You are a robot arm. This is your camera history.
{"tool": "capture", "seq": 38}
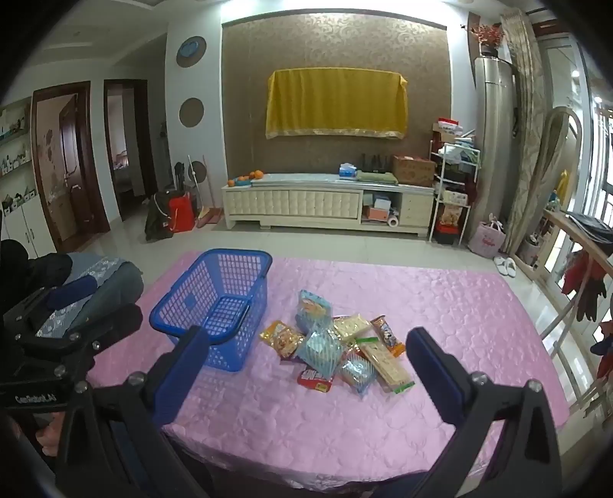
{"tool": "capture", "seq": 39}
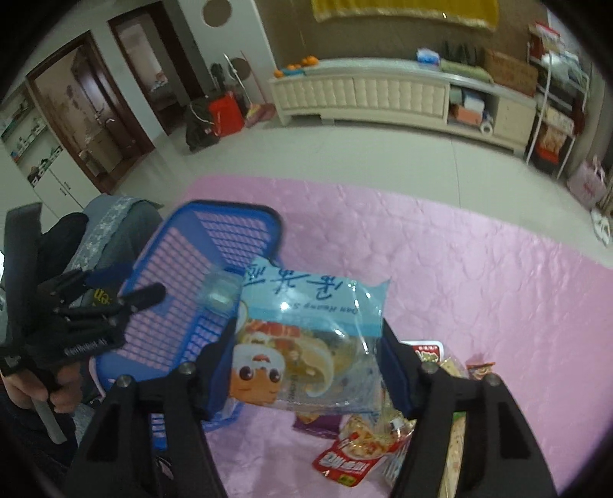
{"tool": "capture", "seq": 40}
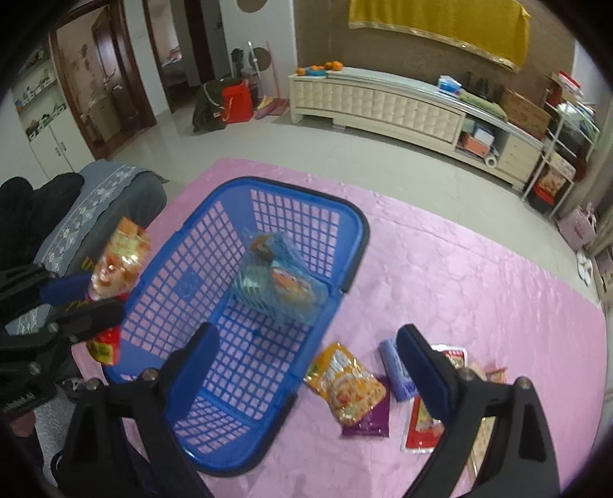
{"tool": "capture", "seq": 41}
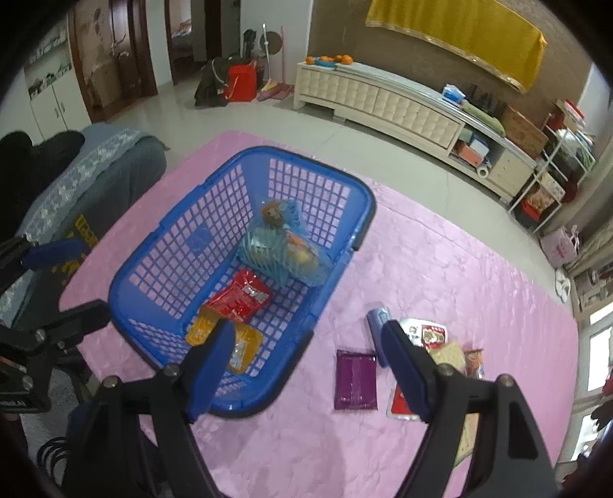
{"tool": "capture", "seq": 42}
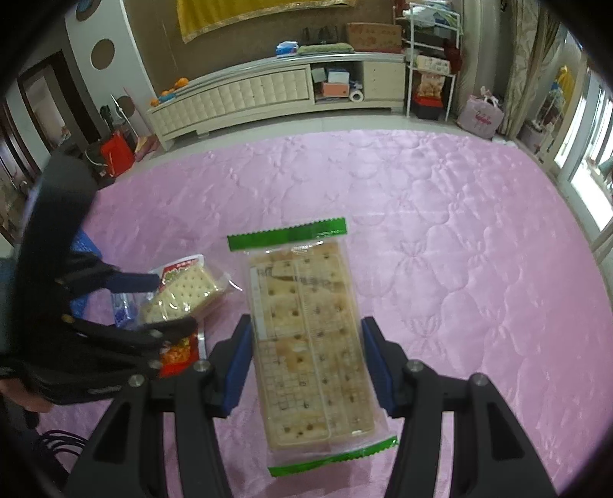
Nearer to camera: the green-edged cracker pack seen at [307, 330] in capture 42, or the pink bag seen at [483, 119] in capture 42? The green-edged cracker pack.
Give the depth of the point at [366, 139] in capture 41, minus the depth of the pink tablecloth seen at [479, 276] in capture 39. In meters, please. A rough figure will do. 1.1 m.
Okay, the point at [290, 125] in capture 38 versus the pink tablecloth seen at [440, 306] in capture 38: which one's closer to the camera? The pink tablecloth seen at [440, 306] in capture 38.
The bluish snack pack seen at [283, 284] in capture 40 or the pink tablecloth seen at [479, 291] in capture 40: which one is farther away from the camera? The pink tablecloth.
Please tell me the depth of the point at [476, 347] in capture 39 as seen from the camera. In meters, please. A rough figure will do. About 0.2 m.
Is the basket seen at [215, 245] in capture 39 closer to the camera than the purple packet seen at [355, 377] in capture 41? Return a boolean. False
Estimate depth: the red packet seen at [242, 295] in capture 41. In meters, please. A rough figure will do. About 0.3 m.
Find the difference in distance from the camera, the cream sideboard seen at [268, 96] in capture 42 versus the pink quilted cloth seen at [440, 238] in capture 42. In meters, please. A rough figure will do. About 1.0 m.
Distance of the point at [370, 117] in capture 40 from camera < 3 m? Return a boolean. True
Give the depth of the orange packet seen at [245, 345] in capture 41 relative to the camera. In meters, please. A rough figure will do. About 0.3 m.
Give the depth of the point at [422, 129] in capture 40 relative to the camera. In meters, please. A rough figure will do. About 1.2 m.
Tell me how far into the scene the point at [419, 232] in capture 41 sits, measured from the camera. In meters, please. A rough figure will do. About 0.4 m.
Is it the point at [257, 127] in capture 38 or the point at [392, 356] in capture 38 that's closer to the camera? The point at [392, 356] in capture 38.
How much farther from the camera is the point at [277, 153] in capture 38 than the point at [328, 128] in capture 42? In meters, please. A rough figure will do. 0.8 m.
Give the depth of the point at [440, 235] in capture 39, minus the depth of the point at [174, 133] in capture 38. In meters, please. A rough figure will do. -1.5 m.
